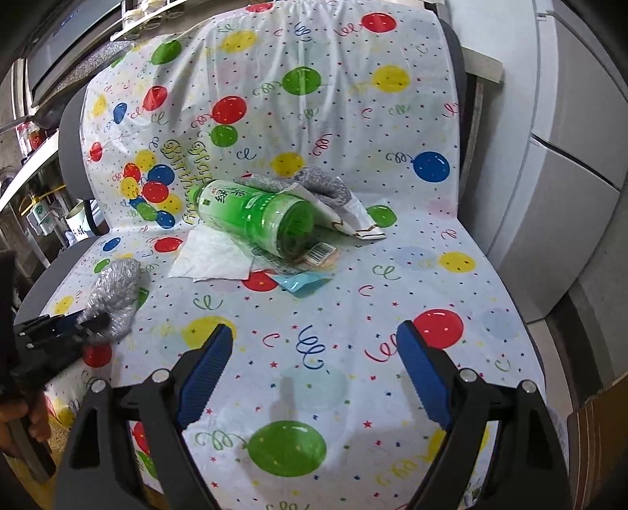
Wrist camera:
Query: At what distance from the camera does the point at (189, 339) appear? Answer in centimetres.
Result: 18.8
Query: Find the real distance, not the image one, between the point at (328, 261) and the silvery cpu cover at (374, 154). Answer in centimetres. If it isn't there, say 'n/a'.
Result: n/a
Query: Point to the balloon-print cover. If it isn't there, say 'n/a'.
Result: (353, 275)
